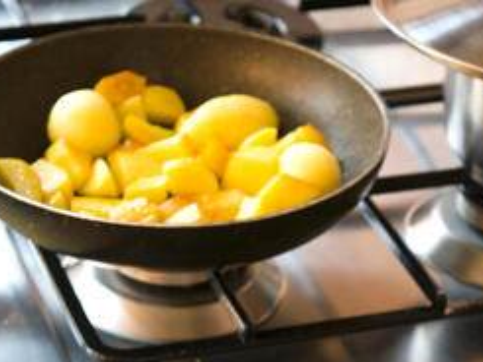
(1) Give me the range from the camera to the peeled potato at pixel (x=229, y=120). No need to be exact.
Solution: 45in
